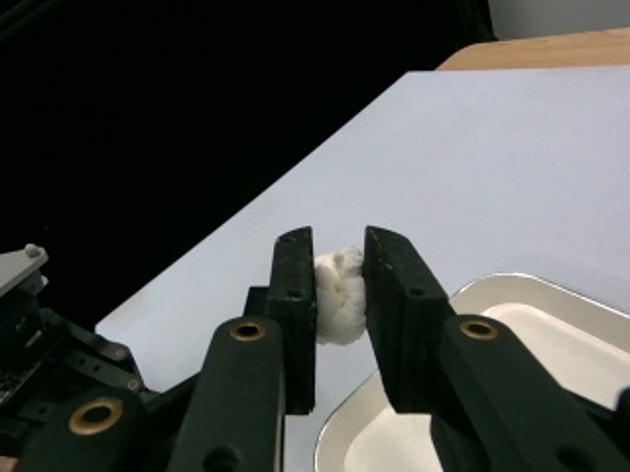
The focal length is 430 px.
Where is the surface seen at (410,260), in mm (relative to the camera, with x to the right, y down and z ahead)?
(20, 5, 89)

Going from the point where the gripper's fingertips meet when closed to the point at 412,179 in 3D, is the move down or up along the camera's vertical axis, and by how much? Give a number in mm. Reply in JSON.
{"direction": "up", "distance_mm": 56}

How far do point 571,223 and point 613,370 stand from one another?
100 mm

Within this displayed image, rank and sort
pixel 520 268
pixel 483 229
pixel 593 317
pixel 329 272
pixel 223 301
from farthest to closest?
1. pixel 223 301
2. pixel 483 229
3. pixel 520 268
4. pixel 593 317
5. pixel 329 272

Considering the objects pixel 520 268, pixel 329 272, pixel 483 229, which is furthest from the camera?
pixel 483 229

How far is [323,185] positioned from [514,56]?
265 mm

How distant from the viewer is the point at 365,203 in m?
0.39

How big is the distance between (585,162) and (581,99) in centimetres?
8.3

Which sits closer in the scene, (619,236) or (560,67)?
(619,236)

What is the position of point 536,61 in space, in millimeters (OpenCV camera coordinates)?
(231, -182, 450)

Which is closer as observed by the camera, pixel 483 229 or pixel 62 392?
pixel 62 392

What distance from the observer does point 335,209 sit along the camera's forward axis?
410 millimetres

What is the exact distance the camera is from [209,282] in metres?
0.43

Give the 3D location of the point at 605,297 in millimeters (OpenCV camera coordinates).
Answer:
(142, 30, 213)

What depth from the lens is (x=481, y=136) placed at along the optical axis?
375 millimetres

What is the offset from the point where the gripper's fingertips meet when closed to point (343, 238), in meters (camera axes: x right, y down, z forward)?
(0.019, -0.004, 0.253)

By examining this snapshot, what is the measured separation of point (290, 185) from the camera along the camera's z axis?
1.656 ft

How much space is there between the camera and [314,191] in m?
0.46

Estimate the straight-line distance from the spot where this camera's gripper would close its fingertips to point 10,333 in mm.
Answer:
148

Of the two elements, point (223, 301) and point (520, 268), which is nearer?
point (520, 268)

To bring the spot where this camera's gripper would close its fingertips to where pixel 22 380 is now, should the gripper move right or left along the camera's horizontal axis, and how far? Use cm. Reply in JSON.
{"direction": "left", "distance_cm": 13.2}

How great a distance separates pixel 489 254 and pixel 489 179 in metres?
0.08

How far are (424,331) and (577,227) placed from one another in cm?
22.1

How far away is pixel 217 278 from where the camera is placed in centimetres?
42.9

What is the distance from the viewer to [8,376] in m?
0.18

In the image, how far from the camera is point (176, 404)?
6.3 cm

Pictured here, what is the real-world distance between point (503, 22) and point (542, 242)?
1.27 metres
